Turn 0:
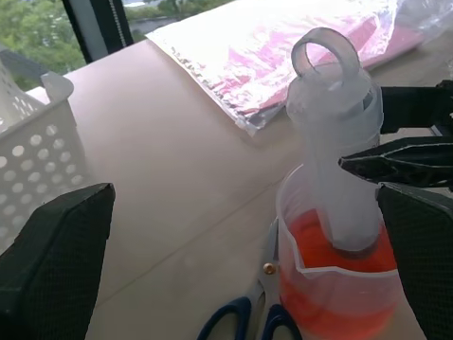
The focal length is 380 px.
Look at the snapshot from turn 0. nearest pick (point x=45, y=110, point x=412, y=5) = Point x=45, y=110.
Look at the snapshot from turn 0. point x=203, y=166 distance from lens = 15.7 inches.
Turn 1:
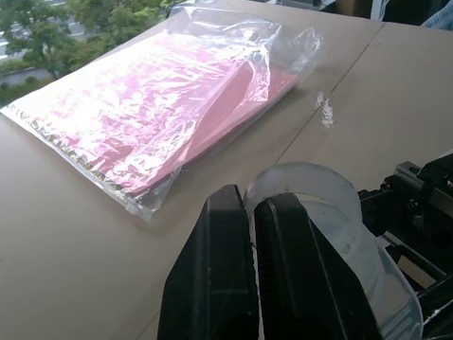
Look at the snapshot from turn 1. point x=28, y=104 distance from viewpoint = 19.8 inches.
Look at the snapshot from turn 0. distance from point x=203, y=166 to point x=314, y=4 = 14.8 inches.
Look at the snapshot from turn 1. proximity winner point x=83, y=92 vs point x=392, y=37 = Point x=83, y=92.
